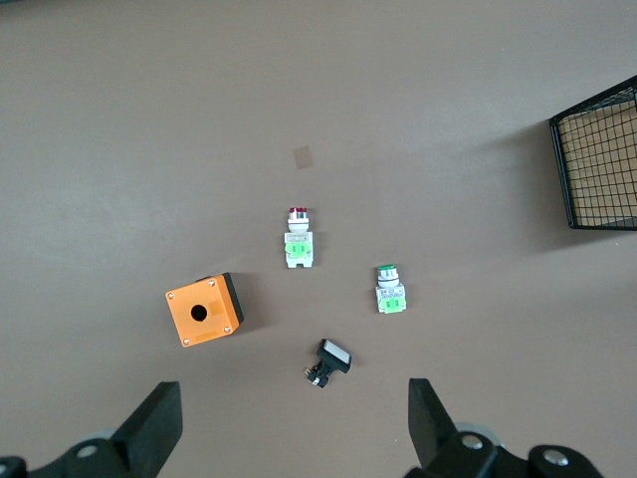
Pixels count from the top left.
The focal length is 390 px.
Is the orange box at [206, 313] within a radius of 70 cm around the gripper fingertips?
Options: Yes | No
Yes
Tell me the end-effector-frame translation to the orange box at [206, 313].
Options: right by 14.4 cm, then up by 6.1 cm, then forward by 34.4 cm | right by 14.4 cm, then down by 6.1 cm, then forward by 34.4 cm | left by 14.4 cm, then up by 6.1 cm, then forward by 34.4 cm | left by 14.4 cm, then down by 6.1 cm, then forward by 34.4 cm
left by 14.4 cm, then down by 6.1 cm, then forward by 34.4 cm
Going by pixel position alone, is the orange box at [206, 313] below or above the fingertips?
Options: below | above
above
